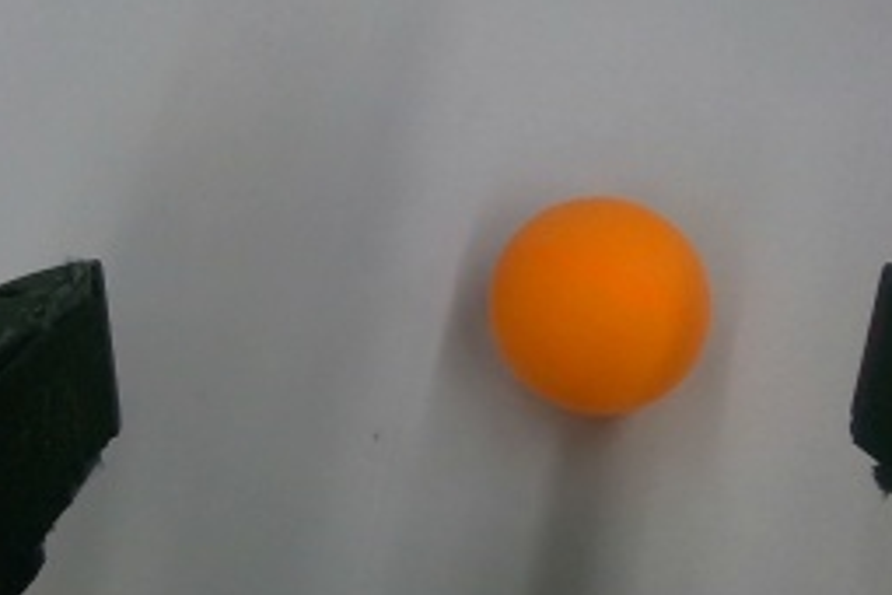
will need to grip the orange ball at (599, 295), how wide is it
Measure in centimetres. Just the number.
4

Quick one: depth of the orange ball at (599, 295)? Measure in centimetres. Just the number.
13

